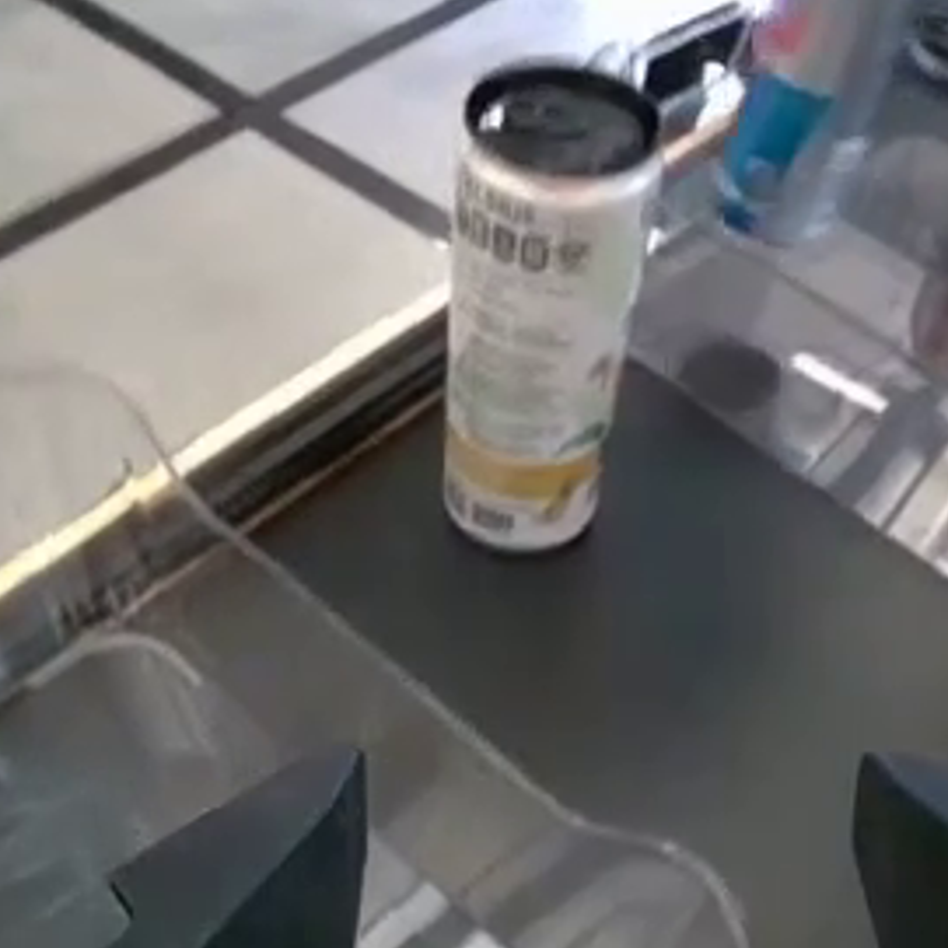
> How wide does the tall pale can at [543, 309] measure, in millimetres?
54 mm.
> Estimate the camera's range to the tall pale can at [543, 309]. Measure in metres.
0.322 m.
